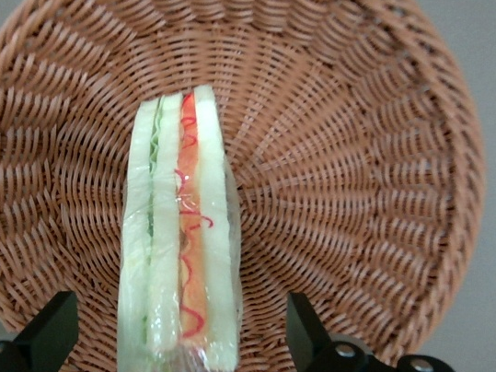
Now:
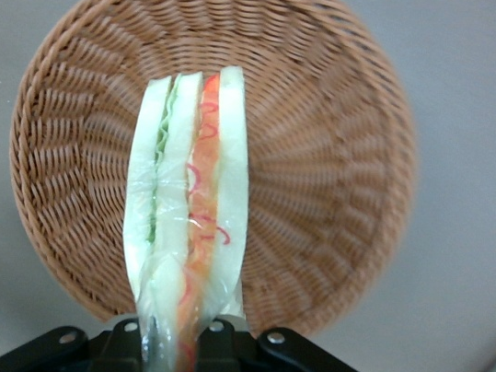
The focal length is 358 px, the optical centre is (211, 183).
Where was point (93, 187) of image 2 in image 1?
[67, 214]
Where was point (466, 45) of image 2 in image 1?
out of view
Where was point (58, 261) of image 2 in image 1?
[18, 313]
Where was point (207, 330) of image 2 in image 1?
on the gripper
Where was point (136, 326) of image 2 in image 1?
on the gripper
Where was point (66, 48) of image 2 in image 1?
[36, 34]
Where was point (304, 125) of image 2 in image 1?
[334, 143]
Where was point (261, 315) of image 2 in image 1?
out of view
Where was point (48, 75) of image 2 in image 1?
[10, 69]
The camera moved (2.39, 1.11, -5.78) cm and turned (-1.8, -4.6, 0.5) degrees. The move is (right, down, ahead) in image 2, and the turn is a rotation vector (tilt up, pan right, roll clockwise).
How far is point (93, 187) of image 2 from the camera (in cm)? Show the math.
Same point in image 1: (67, 214)
Lens distortion: small
Without the rotation = (67, 214) rotated by (1.8, 4.6, -0.5) degrees = (100, 203)
Parallax in y = 203 − 187 = 16 px
Pixels from centre = 203 − 183 = 20 px
Depth = (focal length × move down − pixels from centre × move ahead) ÷ parallax = (358 × 1.11 − 20 × (-5.78)) ÷ 16 = (397.38 − (-115.6)) ÷ 16 = 512.98 ÷ 16 = 32.1 cm
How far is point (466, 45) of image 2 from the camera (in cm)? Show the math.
Same point in image 1: out of view, so can't triangulate
Estimated depth ≈ 26.8 cm
